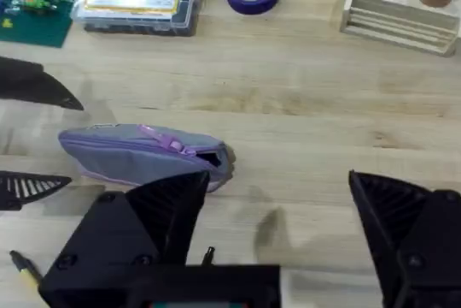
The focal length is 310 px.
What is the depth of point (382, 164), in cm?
46.1
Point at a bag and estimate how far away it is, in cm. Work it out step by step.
Location: (132, 154)
Opposite edges: (64, 149), (229, 162)
Size in pixels = √((229 - 64)² + (162 - 149)²) = 166 px
Physical size ≈ 20.6 cm
Distance = focal length · physical size / size in pixels = 310 · 20.6 / 166 = 38.5 cm
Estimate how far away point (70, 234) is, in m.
0.446
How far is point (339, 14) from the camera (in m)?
0.544
